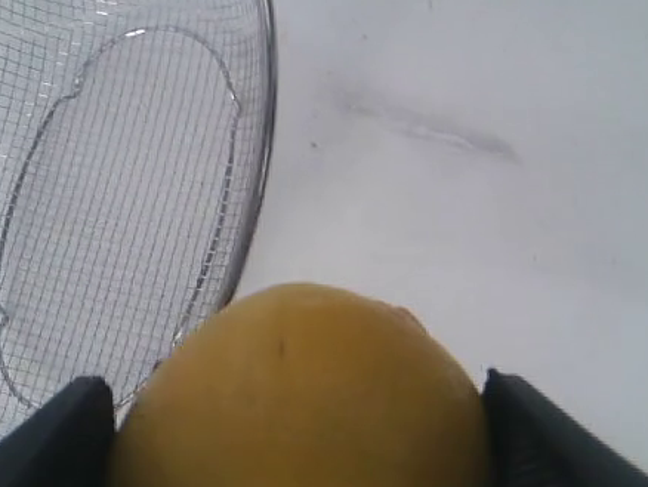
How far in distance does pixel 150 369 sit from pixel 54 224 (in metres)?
0.102

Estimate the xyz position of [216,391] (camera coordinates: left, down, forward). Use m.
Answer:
(0.014, 0.019, 0.095)

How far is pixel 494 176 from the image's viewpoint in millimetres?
321

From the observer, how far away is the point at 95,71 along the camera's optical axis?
39.2cm

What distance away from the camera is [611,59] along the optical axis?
318 mm

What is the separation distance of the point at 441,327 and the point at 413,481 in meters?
0.225

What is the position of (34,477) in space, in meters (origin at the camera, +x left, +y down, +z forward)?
(0.034, 0.027, 0.084)

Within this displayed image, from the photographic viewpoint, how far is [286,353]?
9.5 cm

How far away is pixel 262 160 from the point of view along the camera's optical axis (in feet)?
0.925

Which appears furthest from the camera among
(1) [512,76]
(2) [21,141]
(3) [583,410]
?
(2) [21,141]

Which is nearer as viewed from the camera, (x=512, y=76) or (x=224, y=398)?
(x=224, y=398)

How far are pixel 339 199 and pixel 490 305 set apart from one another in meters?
0.084

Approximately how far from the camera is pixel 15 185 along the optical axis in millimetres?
394

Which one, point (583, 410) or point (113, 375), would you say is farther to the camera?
point (113, 375)

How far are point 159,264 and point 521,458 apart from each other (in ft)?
0.924

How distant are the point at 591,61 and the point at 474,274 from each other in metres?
0.105

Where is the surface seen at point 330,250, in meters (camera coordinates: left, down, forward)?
(-0.003, 0.003, 0.337)

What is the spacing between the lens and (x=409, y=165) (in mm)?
334

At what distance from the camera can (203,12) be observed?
1.203 ft

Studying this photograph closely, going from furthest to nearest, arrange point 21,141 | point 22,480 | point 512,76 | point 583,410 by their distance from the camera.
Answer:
point 21,141
point 512,76
point 583,410
point 22,480

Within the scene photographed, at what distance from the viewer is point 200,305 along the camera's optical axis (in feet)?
1.133

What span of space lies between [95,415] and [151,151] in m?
0.287
